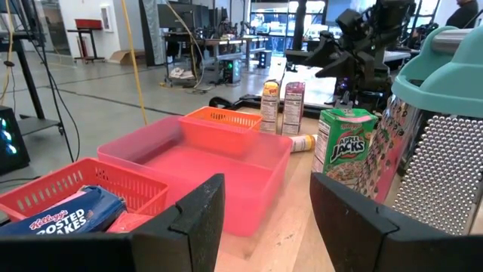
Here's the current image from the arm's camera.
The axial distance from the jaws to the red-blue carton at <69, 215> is 2.5 centimetres.
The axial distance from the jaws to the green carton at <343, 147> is 25.0 centimetres.
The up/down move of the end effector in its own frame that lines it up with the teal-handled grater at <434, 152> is 2.8 centimetres down.
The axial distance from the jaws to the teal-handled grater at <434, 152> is 9.9 centimetres.
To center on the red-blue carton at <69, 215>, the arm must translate left.
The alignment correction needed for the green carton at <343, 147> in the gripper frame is 14.2 centimetres right and 8.5 centimetres down.
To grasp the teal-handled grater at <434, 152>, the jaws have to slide right.
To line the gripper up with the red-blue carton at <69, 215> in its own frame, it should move 11.6 centimetres left and 3.8 centimetres down.
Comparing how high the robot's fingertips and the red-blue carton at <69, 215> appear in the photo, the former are higher.
